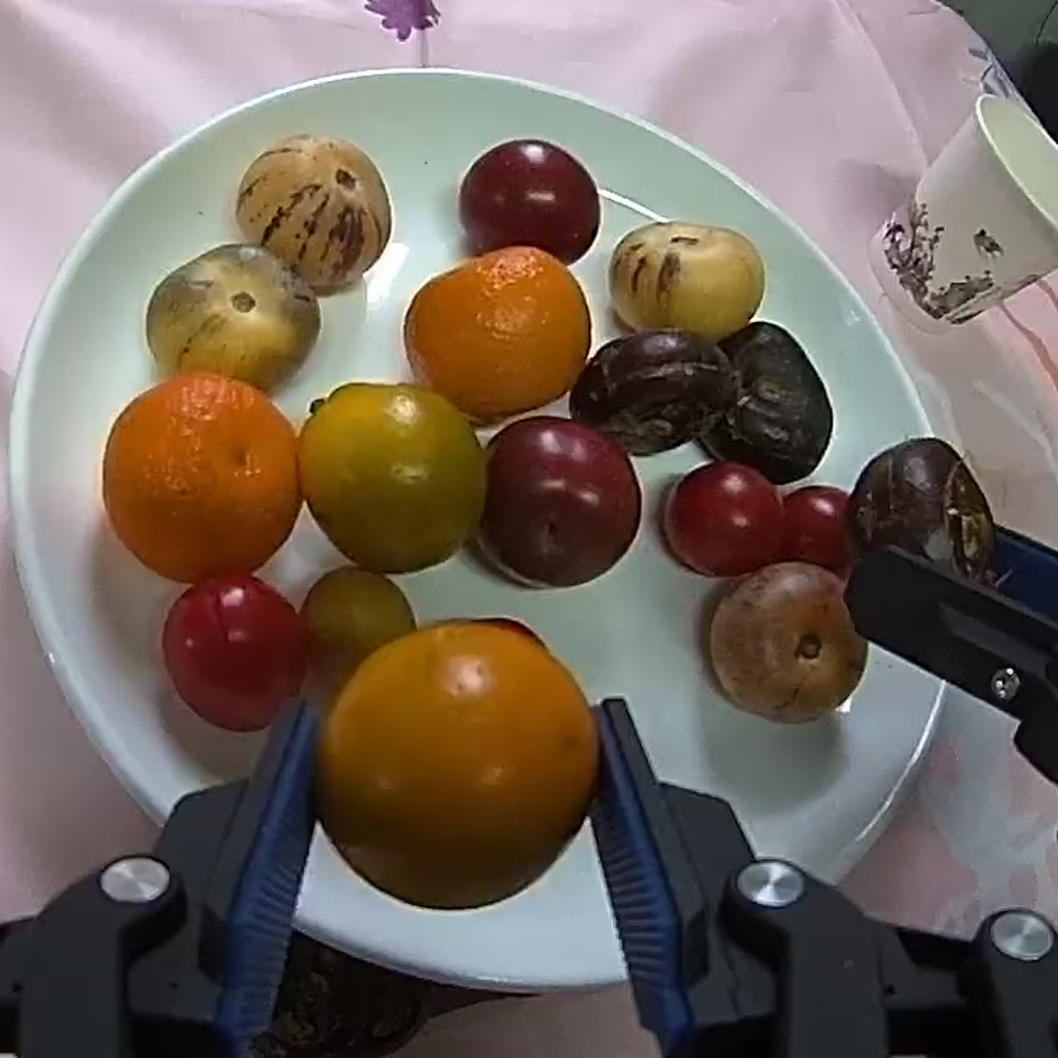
If a banner gradually covered the image from the bottom up, which of the orange citrus fruit at 458,762 or the dark fruit at 339,1013 would be hidden first?
Answer: The dark fruit.
If this photo were rotated 90 degrees clockwise, would the white plate at 115,272 end up nearer the top or bottom?
Answer: Top.
